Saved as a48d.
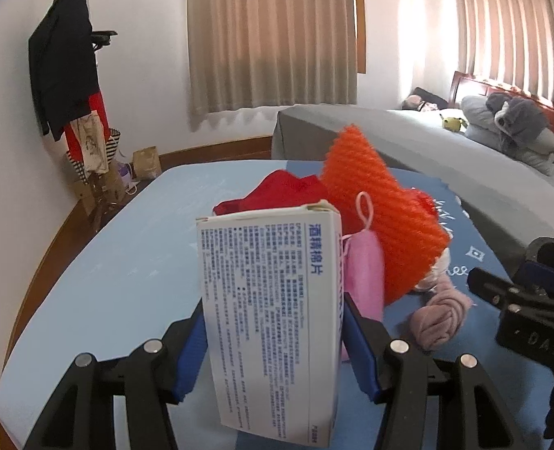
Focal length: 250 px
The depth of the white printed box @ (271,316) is 87mm.
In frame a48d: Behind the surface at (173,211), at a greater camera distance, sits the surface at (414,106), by 1981mm.
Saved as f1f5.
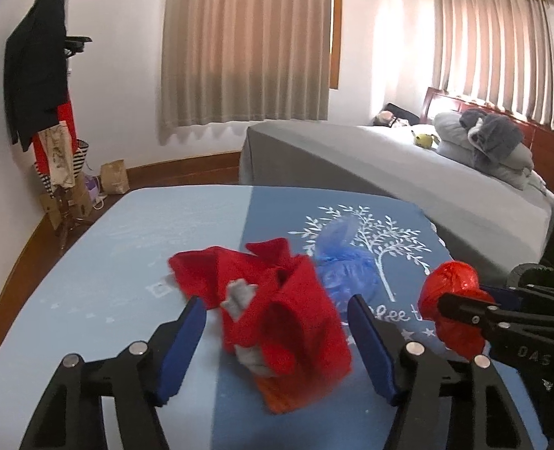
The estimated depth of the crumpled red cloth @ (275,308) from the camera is 129mm.
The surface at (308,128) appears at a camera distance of 1483mm.
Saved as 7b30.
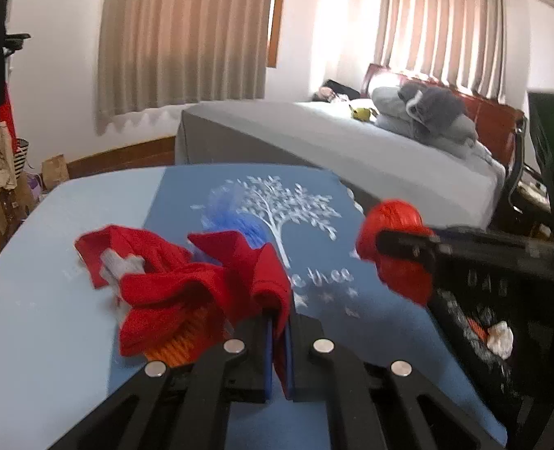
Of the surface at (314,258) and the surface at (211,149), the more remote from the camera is the surface at (211,149).
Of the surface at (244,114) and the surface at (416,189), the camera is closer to the surface at (416,189).
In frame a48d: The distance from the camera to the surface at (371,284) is 161mm.
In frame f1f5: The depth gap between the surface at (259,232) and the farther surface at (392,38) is 1904mm.
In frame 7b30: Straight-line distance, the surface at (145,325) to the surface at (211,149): 1271mm.
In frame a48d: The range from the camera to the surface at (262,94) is 1929mm.
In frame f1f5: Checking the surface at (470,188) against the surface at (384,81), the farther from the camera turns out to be the surface at (384,81).
